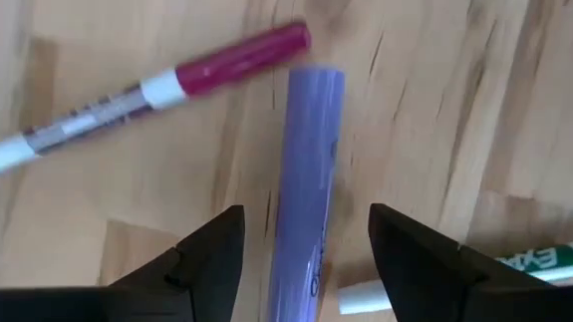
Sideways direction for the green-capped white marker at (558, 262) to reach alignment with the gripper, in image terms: left.
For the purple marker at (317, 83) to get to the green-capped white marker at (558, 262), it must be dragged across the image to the right.
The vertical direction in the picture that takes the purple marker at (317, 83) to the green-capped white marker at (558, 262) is down.
